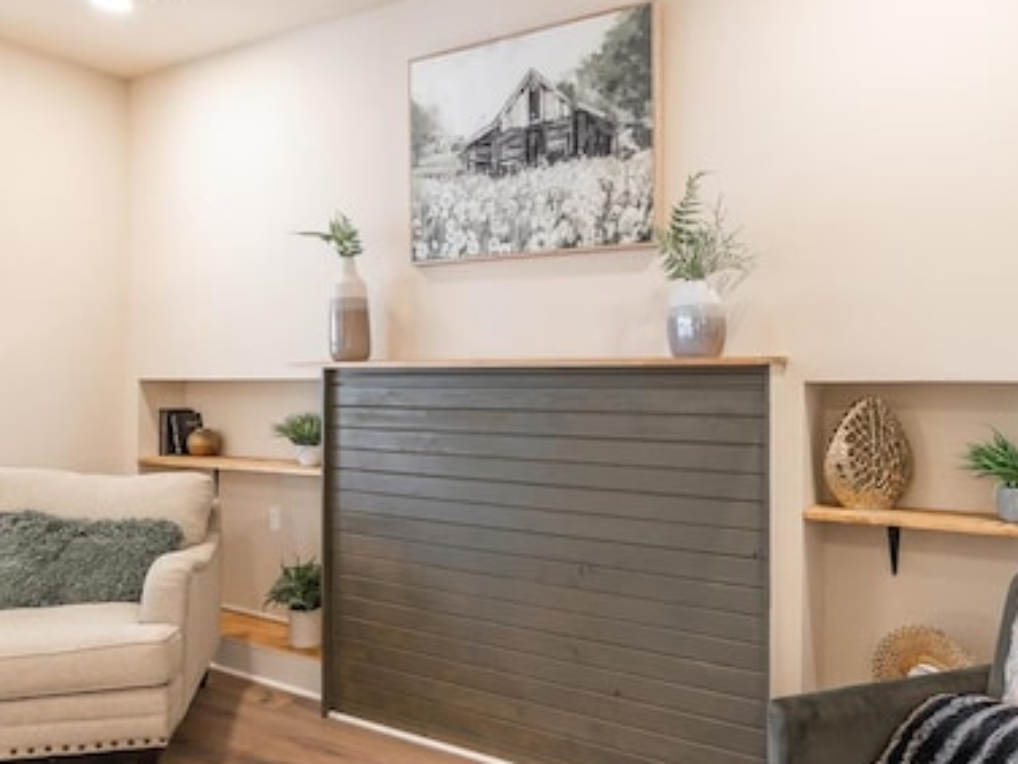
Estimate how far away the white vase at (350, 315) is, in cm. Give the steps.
Edge pixels: (349, 255), (349, 362)
Physical span: about 41.0 cm
Span in pixels = 362 - 255 = 107 px
Focal length: about 810 px
Depth = focal length * physical span / span in pixels = 810 * 41.0 / 107 = 310.4 cm
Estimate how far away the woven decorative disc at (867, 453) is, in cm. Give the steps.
Edge pixels: (868, 395), (868, 510)
Physical span: about 33.3 cm
Span in pixels = 510 - 395 = 115 px
Depth = focal length * physical span / span in pixels = 810 * 33.3 / 115 = 234.5 cm
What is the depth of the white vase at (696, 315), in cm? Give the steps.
Edge pixels: (696, 280), (696, 359)
Physical span: about 23.4 cm
Span in pixels = 359 - 280 = 79 px
Depth = focal length * physical span / span in pixels = 810 * 23.4 / 79 = 239.9 cm
